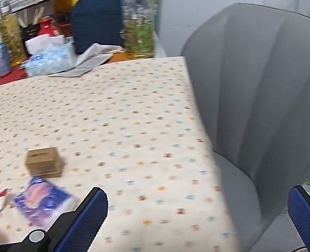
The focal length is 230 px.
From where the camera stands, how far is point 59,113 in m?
0.408

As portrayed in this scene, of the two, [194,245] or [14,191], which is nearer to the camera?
[194,245]

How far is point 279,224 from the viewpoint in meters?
0.864

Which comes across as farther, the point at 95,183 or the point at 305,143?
the point at 305,143

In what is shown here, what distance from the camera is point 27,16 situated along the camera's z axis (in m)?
0.737

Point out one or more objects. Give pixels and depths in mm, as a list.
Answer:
- small brown box [43, 161]: 262 mm
- dotted tablecloth [130, 125]: 356 mm
- purple wrapper [40, 201]: 223 mm
- navy bag [97, 22]: 609 mm

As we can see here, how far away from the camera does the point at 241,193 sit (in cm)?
56.2

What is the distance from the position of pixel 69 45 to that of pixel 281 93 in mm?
572

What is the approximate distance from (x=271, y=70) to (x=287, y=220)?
0.771 meters

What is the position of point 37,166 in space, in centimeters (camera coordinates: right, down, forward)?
(-15.6, 5.2, 26.5)

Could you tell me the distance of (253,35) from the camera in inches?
20.74

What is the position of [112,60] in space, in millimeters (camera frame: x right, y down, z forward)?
(-123, -182, 616)

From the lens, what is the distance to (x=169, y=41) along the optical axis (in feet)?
3.279

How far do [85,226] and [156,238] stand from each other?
0.137 meters

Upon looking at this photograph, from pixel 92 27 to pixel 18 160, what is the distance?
0.457 metres

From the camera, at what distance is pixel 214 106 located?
2.130ft

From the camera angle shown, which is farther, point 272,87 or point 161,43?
point 161,43

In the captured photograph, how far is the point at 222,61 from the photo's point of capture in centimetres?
59.7
